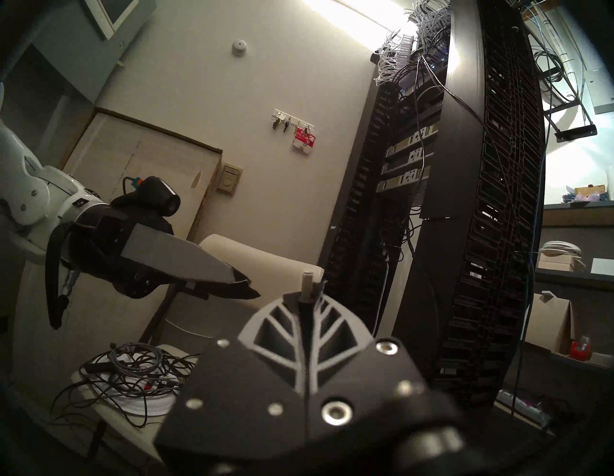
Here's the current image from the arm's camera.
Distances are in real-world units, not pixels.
- How distant is the point at [475, 426] from the point at [123, 315]?
- 42.6 inches
- Is the point at [436, 301] less than 23 inches from the camera?
- yes
- Need the closer of the point at [303, 153] and the point at [120, 153] to the camera.
- the point at [120, 153]
- How far is the point at [194, 76] from the point at [120, 153]?
- 19.7 inches
- How much farther off is the point at [123, 315] than the point at [475, 426]?
- 15.8 inches
- Estimate the camera's range to the point at [193, 85].
- 38.6 inches
